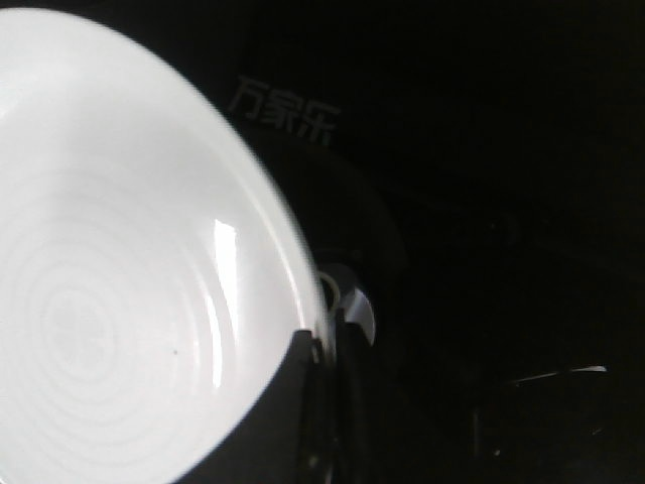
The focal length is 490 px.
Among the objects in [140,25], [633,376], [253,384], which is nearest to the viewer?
[253,384]

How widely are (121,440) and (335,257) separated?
9.0 centimetres

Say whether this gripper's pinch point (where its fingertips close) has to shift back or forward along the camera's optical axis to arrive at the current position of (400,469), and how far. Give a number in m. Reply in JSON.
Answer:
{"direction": "back", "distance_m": 0.054}

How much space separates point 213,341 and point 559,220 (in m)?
0.120

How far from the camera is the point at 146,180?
0.434 feet

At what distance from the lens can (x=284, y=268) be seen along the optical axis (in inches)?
4.91

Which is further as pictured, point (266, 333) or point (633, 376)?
point (633, 376)

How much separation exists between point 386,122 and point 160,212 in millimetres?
92

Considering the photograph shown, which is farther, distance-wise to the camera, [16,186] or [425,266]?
[425,266]

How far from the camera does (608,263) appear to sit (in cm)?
16.5

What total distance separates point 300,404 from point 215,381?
0.200 feet

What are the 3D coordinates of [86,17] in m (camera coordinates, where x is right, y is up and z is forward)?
(-0.103, 0.093, 0.220)

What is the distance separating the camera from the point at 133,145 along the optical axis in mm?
130

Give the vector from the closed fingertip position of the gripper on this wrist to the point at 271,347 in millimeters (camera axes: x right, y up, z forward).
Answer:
(-15, 2, 11)

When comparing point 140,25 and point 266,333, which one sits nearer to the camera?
point 266,333

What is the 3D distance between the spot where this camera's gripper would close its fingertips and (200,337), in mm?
40

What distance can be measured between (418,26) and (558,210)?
8.2cm

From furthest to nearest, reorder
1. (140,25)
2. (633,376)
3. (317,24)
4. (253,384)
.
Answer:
(140,25)
(317,24)
(633,376)
(253,384)

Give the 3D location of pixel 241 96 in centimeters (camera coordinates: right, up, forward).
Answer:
(-3.2, 5.4, 20.1)

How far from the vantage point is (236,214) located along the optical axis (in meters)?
0.127

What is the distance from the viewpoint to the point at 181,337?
0.135 meters

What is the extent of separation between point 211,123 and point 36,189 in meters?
0.057

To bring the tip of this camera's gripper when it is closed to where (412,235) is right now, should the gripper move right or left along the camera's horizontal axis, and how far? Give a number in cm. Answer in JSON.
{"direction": "right", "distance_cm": 3.1}

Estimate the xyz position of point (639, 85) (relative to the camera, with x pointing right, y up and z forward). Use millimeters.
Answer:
(104, 47, 163)

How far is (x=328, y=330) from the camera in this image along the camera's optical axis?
0.108 meters

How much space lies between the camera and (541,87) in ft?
0.562

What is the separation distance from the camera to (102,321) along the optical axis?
5.54 inches
